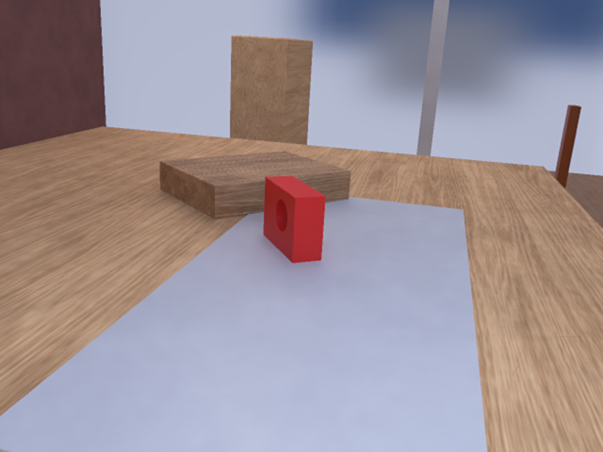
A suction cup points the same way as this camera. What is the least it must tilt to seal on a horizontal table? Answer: 72°
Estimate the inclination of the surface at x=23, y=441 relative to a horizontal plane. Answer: 0°
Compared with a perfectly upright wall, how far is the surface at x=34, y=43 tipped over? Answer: 0°
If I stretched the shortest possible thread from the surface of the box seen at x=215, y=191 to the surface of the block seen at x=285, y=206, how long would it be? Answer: 3.0 inches
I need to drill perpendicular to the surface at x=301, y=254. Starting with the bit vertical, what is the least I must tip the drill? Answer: 90°
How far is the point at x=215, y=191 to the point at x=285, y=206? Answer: 5.6 inches
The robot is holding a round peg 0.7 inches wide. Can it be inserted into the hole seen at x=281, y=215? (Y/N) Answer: Y
